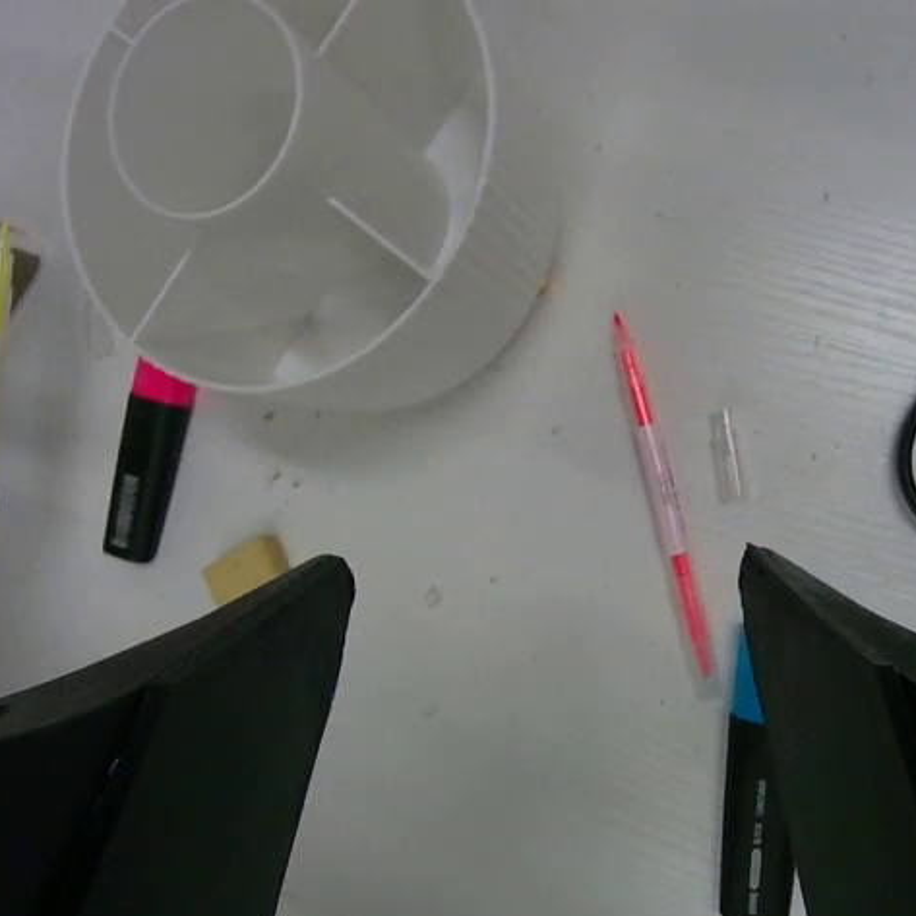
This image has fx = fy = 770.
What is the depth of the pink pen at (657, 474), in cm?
28.5
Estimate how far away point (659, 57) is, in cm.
29.0
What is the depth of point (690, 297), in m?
0.28
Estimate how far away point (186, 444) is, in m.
0.34
